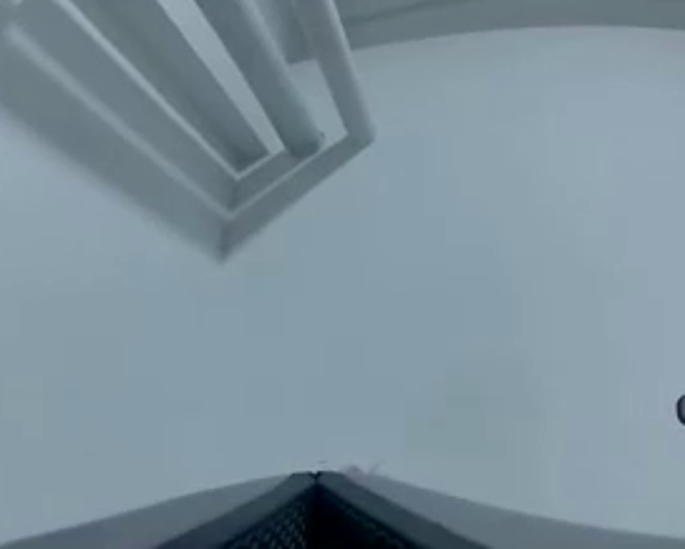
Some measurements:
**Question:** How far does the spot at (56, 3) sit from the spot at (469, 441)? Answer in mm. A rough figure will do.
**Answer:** approx. 1452 mm

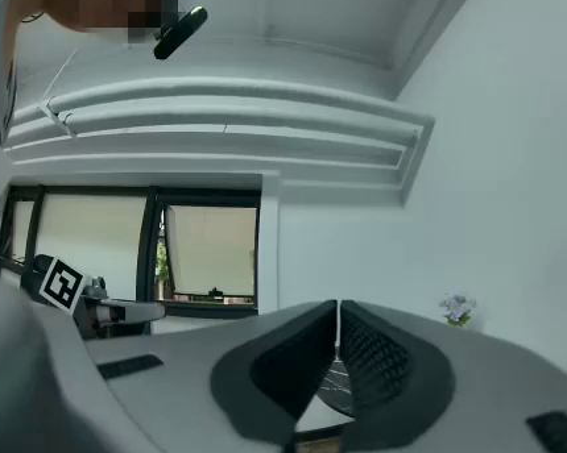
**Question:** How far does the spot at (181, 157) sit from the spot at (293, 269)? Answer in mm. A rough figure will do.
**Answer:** approx. 1065 mm

